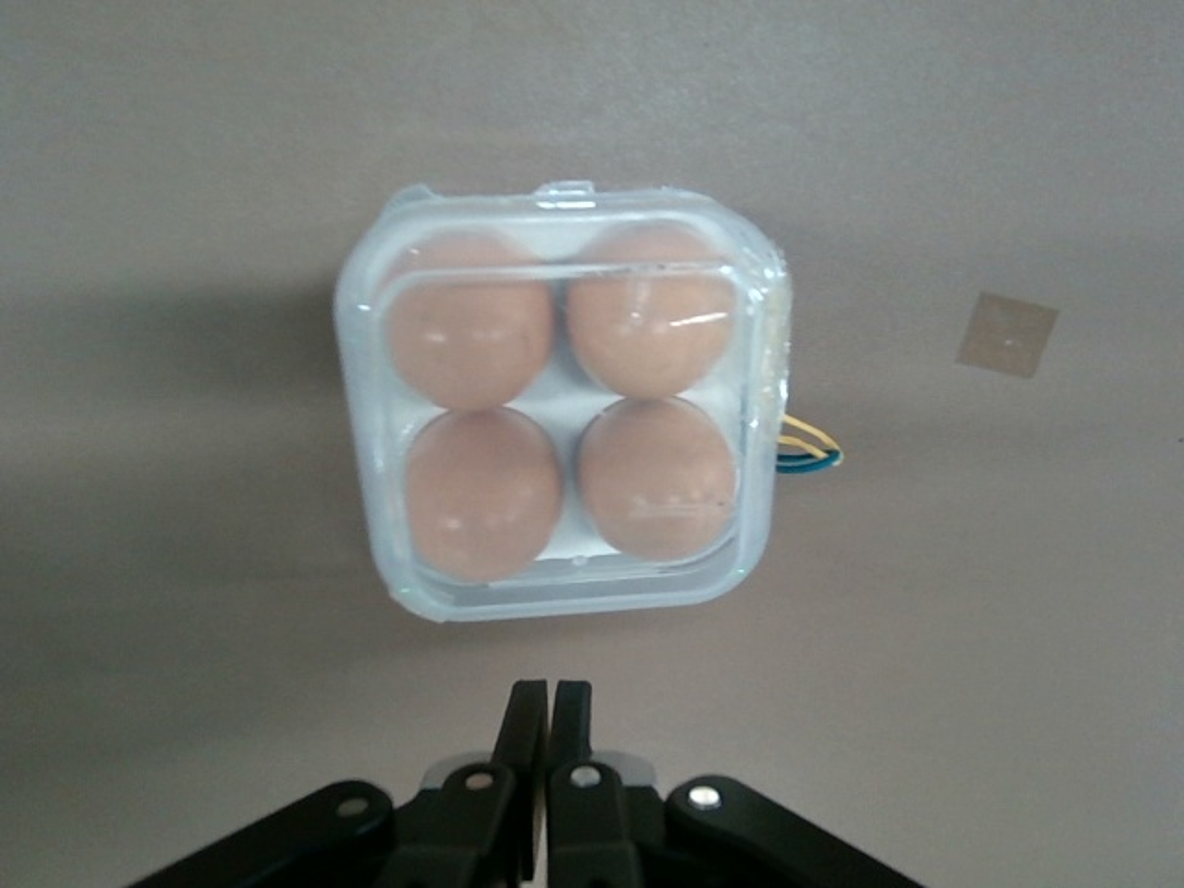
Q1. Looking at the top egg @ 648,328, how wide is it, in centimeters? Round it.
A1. 4cm

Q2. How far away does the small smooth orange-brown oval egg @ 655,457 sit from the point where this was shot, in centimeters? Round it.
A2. 18cm

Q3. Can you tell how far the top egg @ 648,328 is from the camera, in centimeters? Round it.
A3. 16cm

